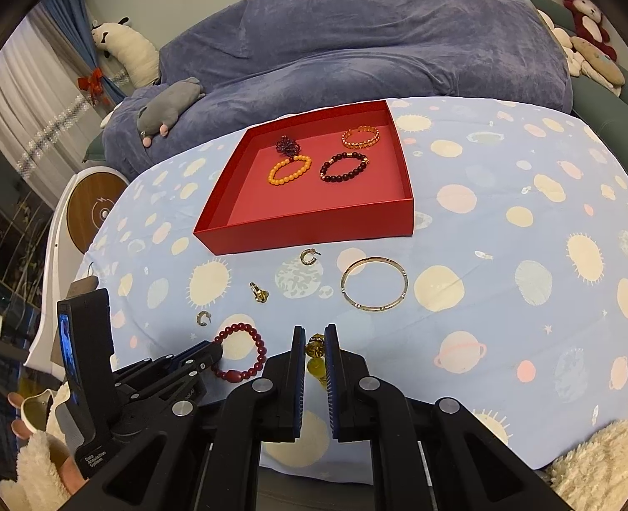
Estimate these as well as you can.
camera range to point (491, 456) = 40 millimeters
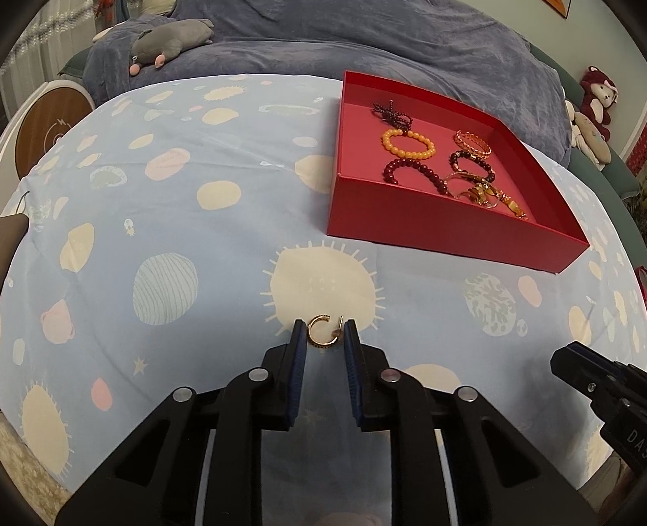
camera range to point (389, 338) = 129 millimeters
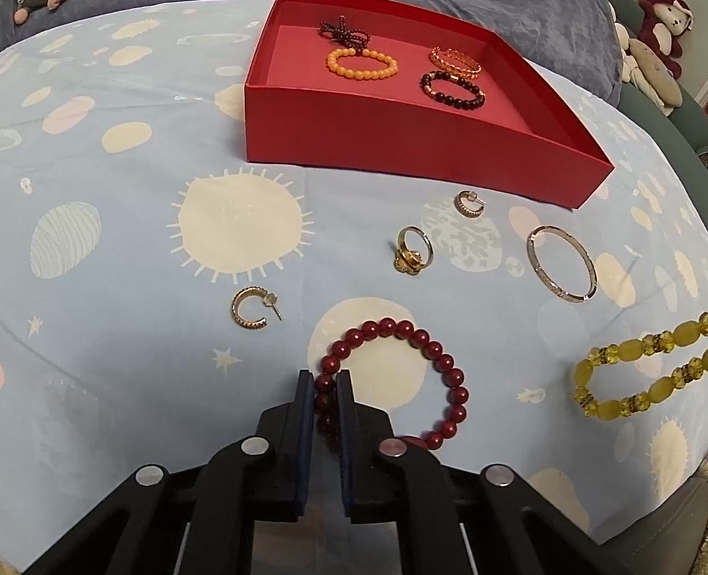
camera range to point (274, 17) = 208 millimeters
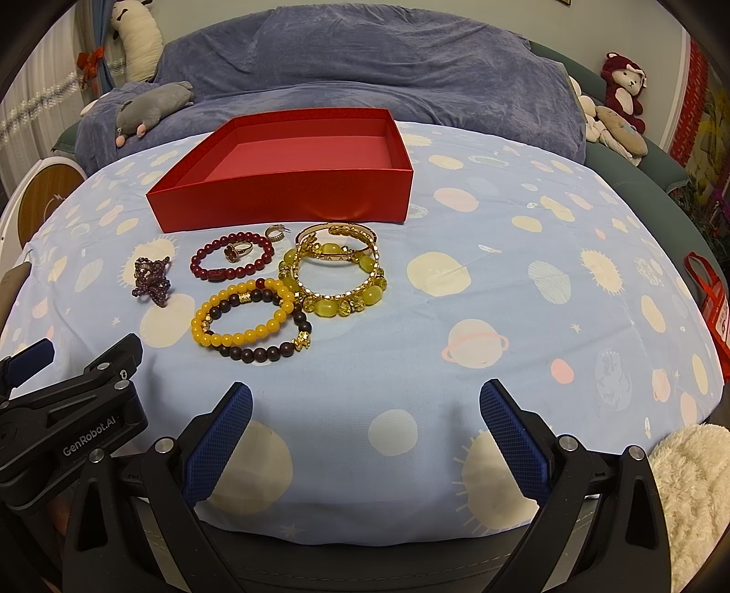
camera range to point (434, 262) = 205 millimeters
